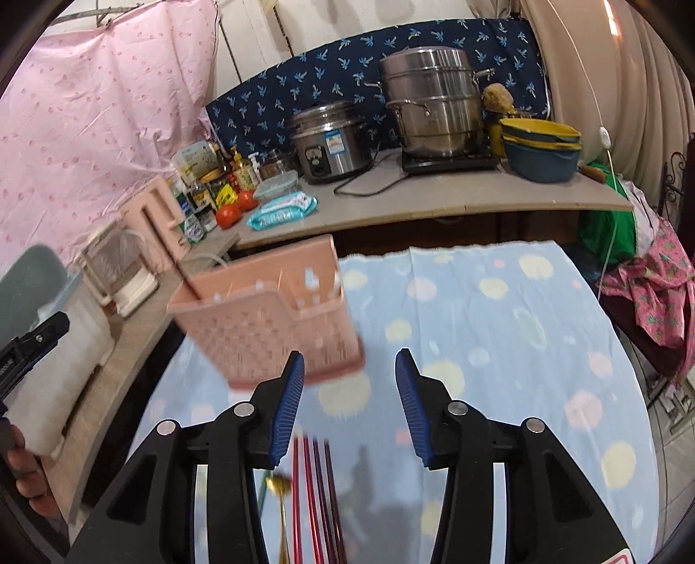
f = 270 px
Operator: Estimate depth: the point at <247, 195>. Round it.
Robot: 85 cm
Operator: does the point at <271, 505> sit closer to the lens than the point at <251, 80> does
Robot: Yep
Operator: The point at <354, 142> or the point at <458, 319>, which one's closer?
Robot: The point at <458, 319>
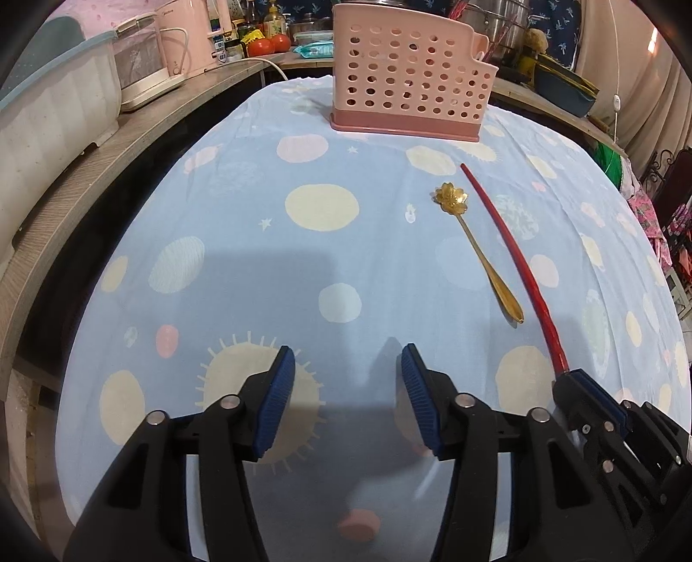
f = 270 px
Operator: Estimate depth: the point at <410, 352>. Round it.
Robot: 11 cm
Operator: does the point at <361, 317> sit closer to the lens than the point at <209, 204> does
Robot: Yep
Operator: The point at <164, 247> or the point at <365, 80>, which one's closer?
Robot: The point at <164, 247>
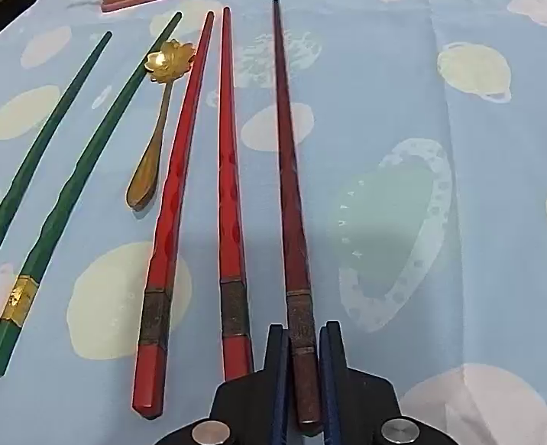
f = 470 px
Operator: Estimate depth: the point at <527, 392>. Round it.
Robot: 10 cm
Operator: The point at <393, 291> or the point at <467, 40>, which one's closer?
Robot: The point at <393, 291>
